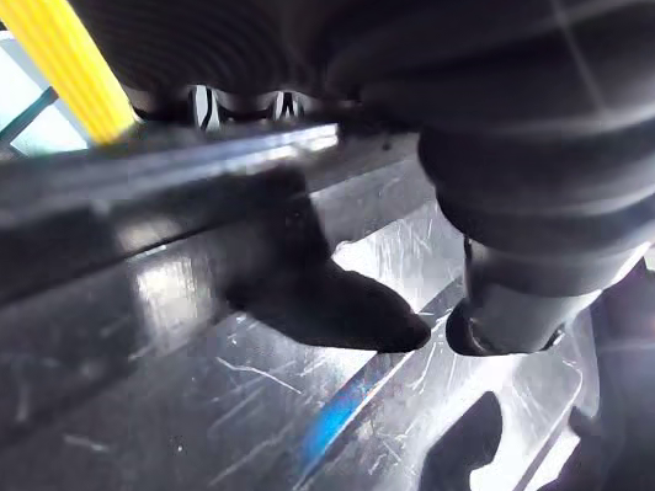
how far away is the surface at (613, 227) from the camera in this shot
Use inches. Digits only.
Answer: 2.3
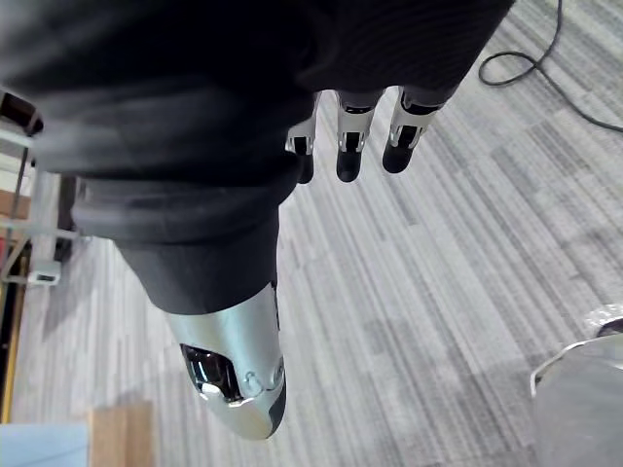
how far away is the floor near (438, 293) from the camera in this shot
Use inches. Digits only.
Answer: 23.2
